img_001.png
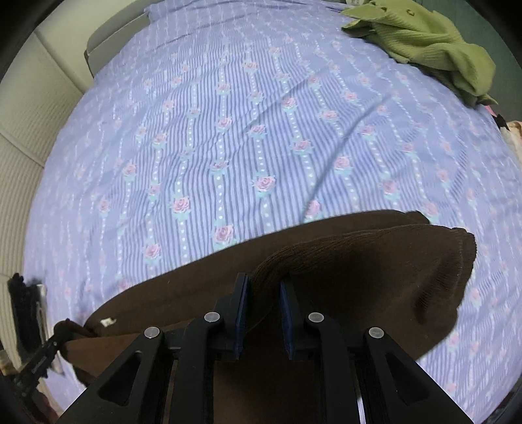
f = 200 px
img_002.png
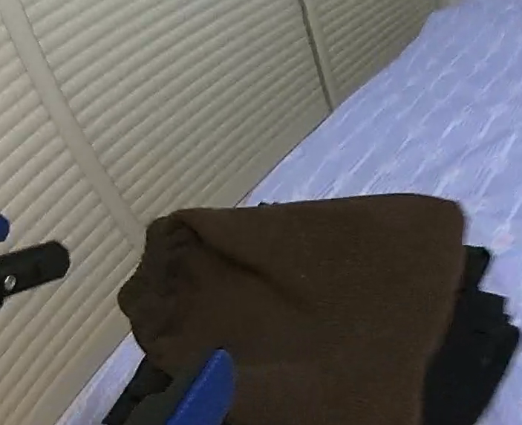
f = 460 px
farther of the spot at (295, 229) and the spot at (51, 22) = spot at (51, 22)
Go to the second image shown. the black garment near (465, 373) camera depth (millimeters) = 317
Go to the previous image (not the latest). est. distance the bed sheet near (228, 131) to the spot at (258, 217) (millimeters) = 130
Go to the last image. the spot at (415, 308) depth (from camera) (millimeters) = 279
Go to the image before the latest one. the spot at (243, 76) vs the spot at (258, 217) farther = spot at (243, 76)
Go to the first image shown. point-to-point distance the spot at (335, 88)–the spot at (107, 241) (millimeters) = 409
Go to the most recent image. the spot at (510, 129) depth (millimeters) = 607
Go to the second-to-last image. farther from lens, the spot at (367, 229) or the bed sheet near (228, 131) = bed sheet near (228, 131)
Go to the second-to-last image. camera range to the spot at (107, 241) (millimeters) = 224
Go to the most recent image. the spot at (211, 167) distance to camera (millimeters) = 1334
